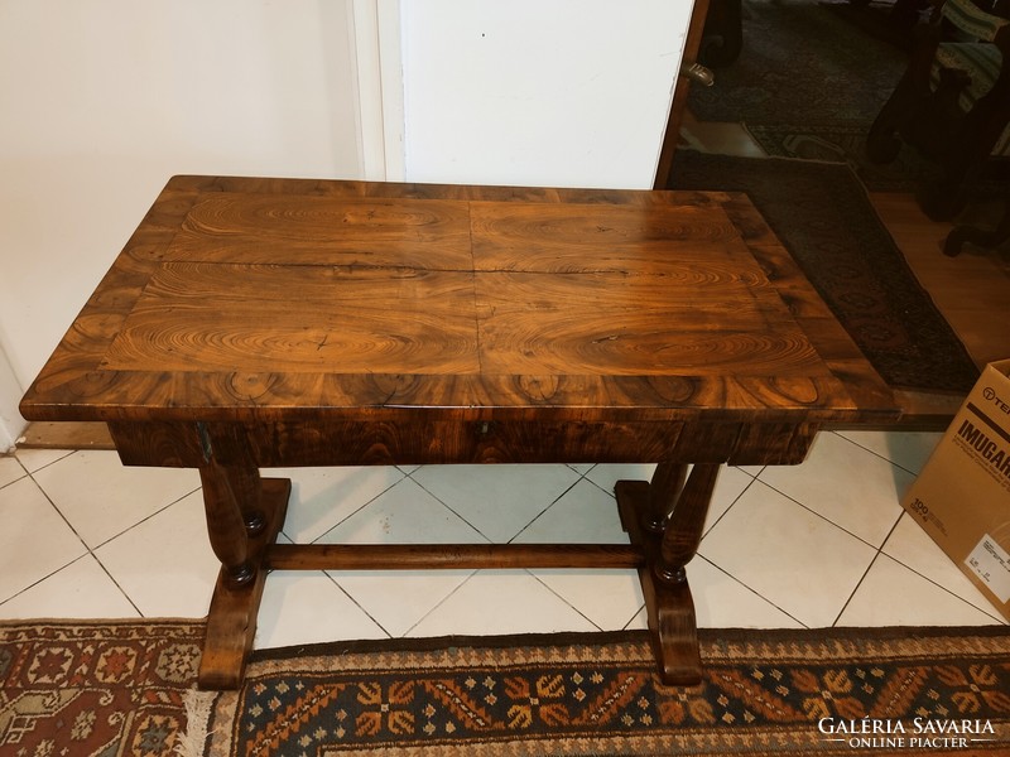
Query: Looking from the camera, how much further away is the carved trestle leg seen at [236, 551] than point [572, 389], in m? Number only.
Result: 0.41
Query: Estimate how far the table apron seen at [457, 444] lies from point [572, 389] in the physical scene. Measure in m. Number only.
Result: 0.19
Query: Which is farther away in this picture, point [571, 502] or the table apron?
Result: point [571, 502]
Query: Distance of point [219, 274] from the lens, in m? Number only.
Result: 1.39
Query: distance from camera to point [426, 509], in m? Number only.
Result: 2.03
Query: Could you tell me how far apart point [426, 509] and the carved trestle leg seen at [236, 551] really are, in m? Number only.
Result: 0.49
